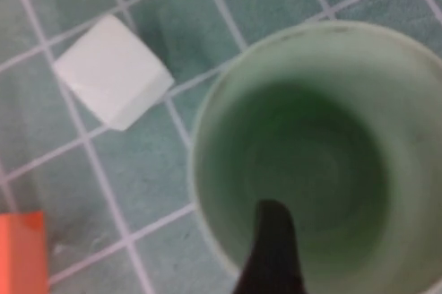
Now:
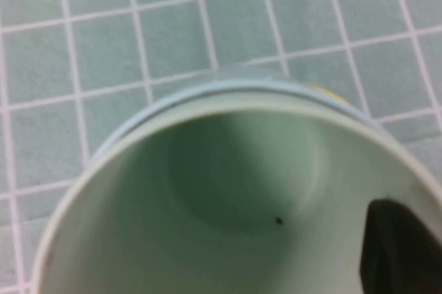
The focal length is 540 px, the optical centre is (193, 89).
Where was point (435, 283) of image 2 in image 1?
on the gripper
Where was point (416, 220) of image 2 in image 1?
on the gripper
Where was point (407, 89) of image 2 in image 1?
out of view
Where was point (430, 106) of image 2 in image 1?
out of view
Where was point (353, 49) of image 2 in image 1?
out of view
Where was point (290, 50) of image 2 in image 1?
out of view
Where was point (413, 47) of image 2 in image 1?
out of view
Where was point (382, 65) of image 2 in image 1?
out of view
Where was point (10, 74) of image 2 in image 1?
out of view
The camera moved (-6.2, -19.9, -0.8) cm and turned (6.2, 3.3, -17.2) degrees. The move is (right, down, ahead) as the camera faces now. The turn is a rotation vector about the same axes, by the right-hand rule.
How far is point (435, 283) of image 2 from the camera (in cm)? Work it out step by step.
Same point in image 1: it moves with the camera, so can't triangulate
Depth ≈ 8.1 cm
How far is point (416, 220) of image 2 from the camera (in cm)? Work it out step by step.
Same point in image 1: it moves with the camera, so can't triangulate
Depth ≈ 10.1 cm
